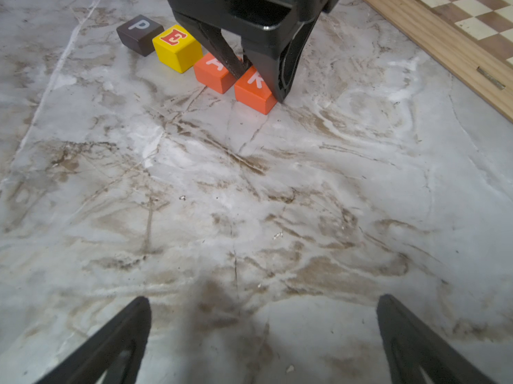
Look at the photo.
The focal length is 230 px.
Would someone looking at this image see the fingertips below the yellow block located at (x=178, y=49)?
Yes.

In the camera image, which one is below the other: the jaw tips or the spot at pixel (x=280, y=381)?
The spot at pixel (x=280, y=381).

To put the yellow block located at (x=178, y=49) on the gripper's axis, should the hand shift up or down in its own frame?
Up.

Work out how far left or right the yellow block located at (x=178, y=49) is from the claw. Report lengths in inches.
Left: 2.9 in.

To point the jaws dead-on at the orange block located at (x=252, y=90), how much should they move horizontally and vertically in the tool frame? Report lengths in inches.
Left: 0.4 in, up: 2.5 in.

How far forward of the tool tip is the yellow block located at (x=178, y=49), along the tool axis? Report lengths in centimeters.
15.3 cm.

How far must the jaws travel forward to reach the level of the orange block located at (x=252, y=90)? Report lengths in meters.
0.124 m.

